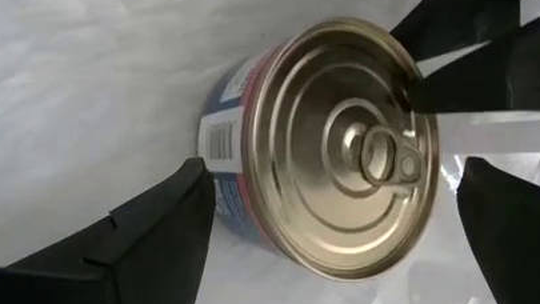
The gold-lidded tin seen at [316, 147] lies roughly 23mm from the fingertips.
